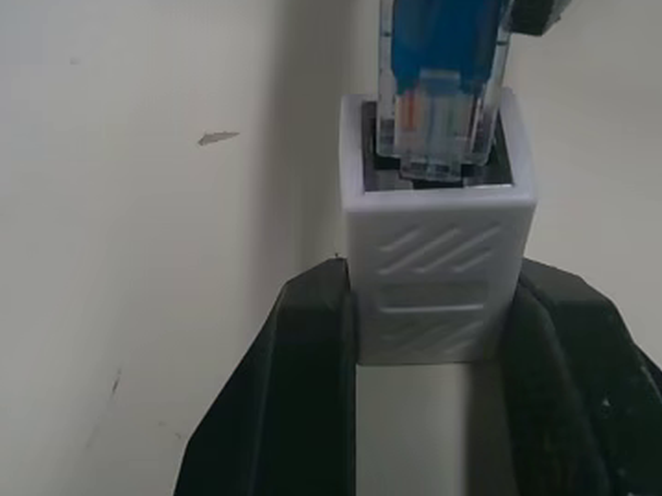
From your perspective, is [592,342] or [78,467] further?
[78,467]

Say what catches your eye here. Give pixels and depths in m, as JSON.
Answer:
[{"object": "coupler", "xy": [436, 271], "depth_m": 0.083}]

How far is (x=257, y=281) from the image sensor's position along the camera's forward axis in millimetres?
116

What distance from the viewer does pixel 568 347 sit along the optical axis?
7.1 centimetres

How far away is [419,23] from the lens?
0.222ft

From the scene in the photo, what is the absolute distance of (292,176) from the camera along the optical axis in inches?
5.11

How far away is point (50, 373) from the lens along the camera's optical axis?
10.8 centimetres

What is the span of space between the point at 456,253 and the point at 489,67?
2.2 centimetres

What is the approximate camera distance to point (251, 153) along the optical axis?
0.134 metres

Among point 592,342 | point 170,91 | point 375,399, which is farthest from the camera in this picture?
point 170,91

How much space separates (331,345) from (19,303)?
2.54 inches

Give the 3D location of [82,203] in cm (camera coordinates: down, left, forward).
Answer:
(-0.8, 4.3, 12.7)

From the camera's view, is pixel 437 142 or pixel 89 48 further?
pixel 89 48

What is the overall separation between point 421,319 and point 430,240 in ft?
0.047

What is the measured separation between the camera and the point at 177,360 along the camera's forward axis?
0.354ft

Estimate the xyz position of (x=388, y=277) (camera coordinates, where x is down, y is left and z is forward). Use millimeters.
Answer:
(3, -7, 84)

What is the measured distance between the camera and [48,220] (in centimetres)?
12.5
